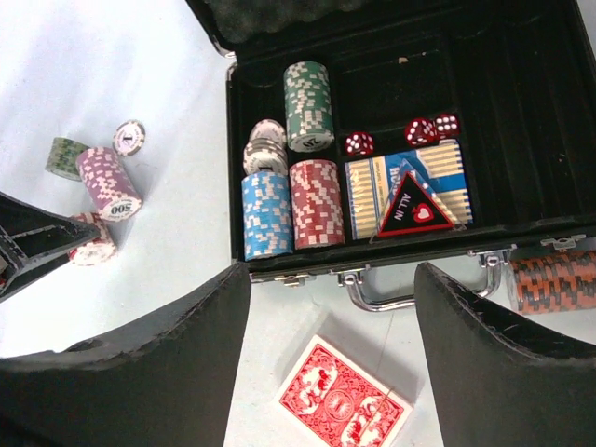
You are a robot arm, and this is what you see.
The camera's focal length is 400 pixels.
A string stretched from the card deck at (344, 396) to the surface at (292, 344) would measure 2.5in.
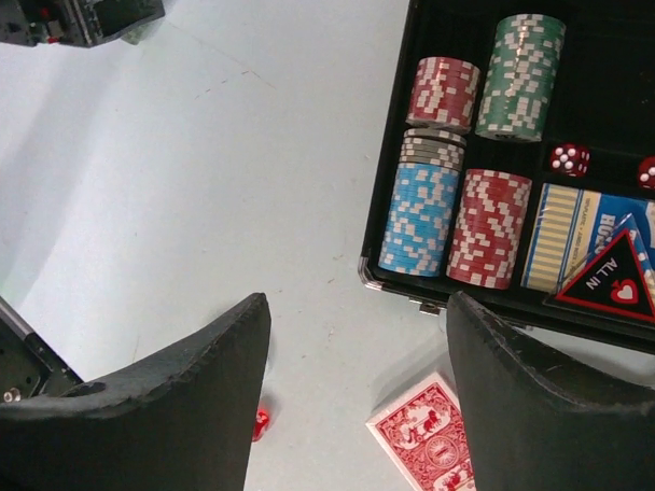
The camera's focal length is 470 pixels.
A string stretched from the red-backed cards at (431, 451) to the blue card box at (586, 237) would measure 6.8in.
